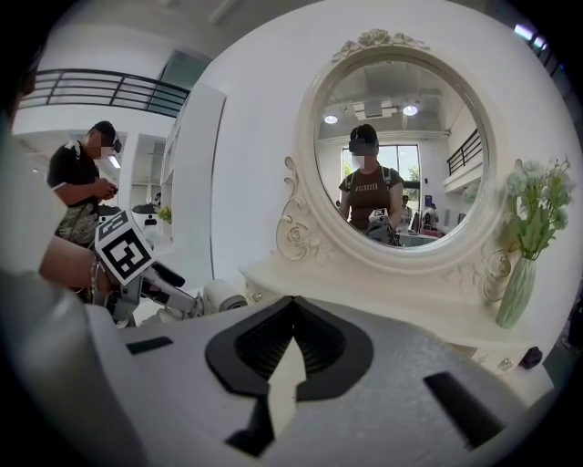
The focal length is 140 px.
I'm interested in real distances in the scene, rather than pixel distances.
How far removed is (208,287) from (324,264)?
300 mm

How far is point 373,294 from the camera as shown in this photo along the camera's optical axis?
25.6cm

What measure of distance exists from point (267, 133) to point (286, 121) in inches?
4.06

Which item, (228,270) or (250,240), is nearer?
(250,240)

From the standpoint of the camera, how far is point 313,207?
34.2 cm

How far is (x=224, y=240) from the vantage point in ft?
2.445

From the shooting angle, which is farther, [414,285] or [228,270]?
[228,270]

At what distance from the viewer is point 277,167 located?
47.9cm

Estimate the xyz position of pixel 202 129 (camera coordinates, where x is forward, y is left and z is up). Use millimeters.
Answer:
(682, 594, 649)

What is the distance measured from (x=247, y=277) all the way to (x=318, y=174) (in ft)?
1.071

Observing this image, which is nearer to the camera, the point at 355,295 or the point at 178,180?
the point at 355,295

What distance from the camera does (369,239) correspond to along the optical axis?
28.0cm

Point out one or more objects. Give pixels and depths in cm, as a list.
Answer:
- dryer (221, 295): 26.1 cm

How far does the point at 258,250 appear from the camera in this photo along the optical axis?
56.8 centimetres

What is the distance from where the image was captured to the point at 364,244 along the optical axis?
0.911ft

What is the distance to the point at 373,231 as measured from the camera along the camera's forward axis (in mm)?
285

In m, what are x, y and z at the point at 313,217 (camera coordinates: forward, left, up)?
(0.354, -0.053, 0.031)

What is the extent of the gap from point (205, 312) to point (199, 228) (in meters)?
0.705
